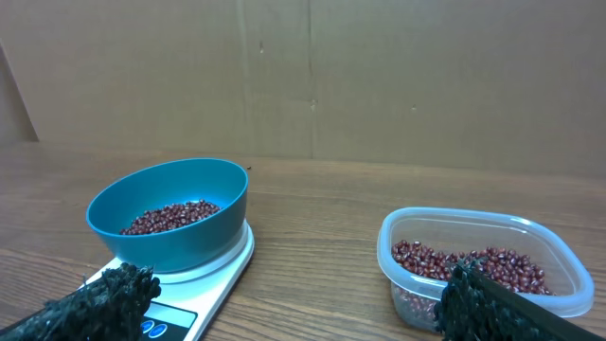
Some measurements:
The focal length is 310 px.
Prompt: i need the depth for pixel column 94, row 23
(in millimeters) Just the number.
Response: 677

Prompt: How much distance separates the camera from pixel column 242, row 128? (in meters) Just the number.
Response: 0.678

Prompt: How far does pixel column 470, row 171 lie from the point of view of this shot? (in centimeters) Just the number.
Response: 56.6

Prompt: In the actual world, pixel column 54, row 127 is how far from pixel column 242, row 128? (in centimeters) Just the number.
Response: 57.2

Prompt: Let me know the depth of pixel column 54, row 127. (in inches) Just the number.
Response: 32.9

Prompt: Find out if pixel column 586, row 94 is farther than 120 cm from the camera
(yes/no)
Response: no

